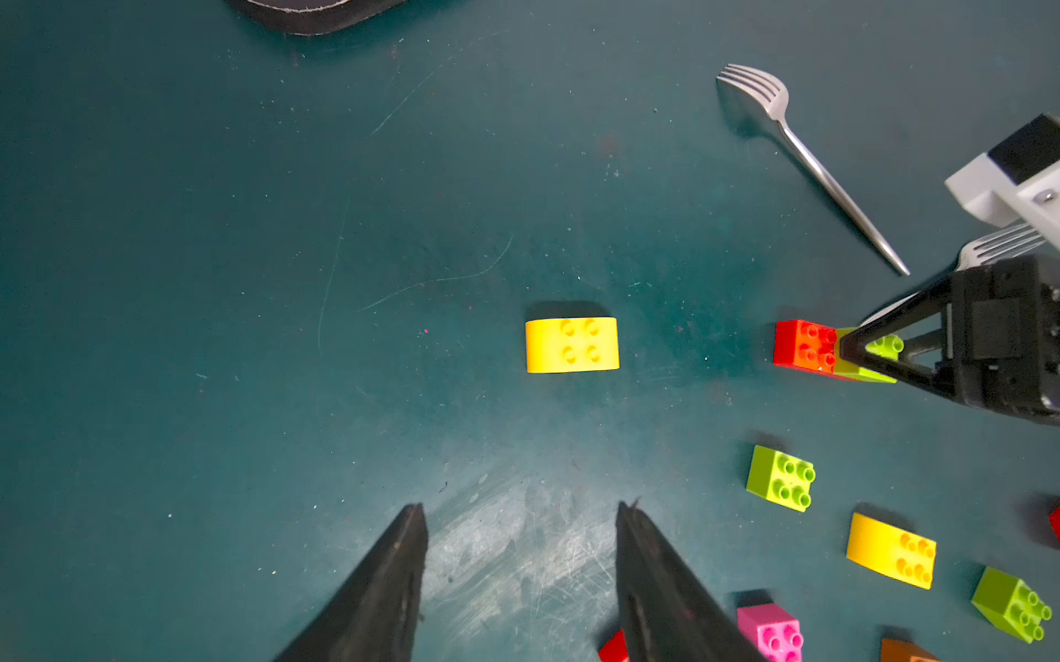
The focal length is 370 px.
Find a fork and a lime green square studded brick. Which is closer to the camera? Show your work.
Fork: pixel (752, 81), depth ≈ 29.2 cm
Lime green square studded brick: pixel (782, 476), depth ≈ 25.3 cm
Comparison: 25.3 < 29.2
Answer: lime green square studded brick
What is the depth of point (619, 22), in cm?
28.8
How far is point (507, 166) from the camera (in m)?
0.26
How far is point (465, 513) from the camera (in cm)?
23.1
